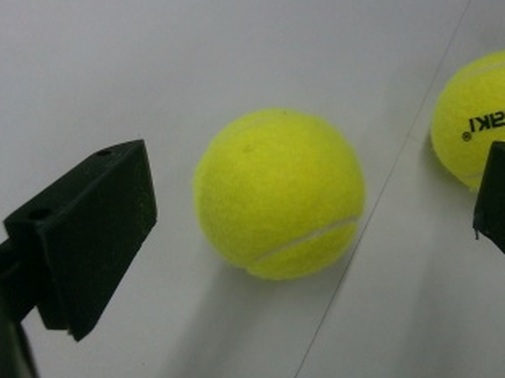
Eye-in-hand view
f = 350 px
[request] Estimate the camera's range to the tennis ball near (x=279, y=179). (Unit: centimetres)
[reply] 11.0 centimetres
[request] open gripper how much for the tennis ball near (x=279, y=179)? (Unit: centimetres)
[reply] 6.0 centimetres
